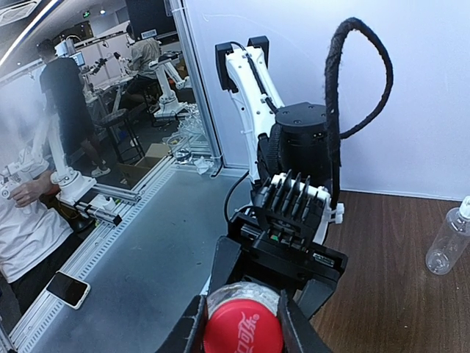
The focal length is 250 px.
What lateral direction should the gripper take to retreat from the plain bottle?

left

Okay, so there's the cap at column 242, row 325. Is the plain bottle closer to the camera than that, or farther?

farther

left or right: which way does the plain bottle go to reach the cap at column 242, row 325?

left

